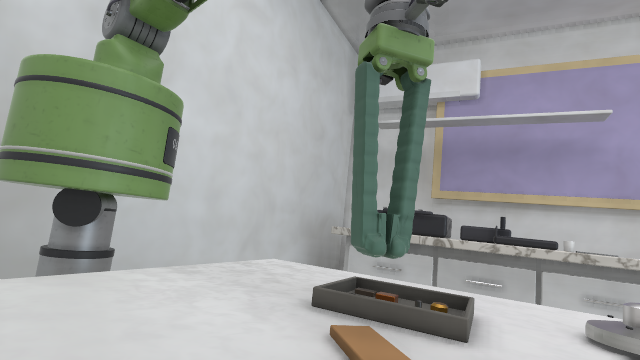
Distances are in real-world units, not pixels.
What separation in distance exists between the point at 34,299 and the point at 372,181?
42.5cm

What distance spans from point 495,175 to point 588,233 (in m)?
0.85

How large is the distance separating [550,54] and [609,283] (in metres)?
2.20

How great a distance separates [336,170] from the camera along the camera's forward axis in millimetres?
3591

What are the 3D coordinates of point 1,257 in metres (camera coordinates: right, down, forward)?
(-1.096, 0.267, 1.144)

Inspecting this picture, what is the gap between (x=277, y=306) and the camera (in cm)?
48.7

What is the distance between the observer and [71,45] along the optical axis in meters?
1.31

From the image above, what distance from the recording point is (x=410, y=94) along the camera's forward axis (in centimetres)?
36.7

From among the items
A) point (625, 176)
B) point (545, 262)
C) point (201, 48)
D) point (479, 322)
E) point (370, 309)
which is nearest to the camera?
point (370, 309)

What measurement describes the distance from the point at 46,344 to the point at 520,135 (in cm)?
349.8

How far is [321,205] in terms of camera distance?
3.30 metres

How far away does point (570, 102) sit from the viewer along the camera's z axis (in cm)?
291.7

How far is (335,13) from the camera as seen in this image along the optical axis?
10.809 ft

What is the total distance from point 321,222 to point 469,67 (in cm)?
209.8

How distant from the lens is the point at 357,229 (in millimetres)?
332

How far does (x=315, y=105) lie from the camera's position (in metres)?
3.12

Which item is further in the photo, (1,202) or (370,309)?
(1,202)

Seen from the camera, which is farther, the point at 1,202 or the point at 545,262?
the point at 545,262

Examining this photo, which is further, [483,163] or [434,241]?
[483,163]

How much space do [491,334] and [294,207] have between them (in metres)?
2.43

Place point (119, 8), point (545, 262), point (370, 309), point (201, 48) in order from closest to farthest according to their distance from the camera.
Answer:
point (370, 309) → point (119, 8) → point (201, 48) → point (545, 262)

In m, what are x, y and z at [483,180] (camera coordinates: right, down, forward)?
(1.536, 0.005, 3.124)

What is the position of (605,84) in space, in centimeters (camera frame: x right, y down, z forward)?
(242.7, -81.2, 282.6)
